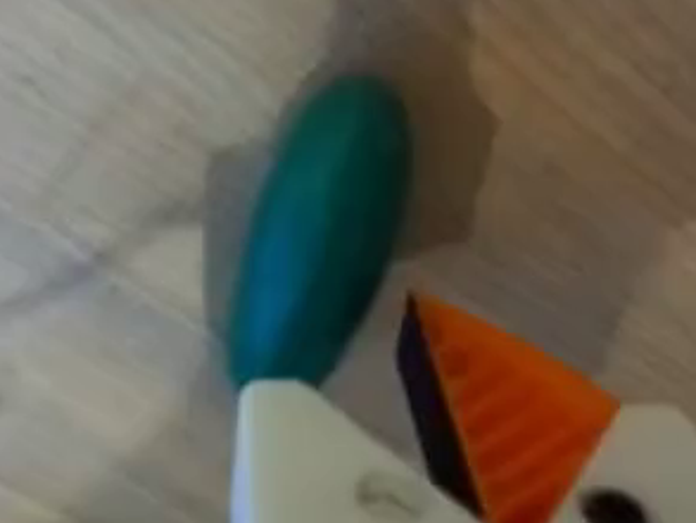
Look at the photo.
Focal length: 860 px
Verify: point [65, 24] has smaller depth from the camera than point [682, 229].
Yes

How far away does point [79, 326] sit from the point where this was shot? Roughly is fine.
The estimated depth of point [79, 326] from the camera is 223 mm.

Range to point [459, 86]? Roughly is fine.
From the look of it, point [459, 86] is 199 mm from the camera.

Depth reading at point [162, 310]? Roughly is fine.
The photo places point [162, 310] at a depth of 223 mm.

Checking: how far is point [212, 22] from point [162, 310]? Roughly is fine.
A straight line from point [212, 22] to point [162, 310] would be 77 mm long.

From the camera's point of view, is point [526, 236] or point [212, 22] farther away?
Of point [212, 22] and point [526, 236], the more distant from the viewpoint is point [526, 236].

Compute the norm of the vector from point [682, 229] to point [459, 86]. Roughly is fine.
The 3D distance between point [682, 229] and point [459, 86] comes to 68 mm.

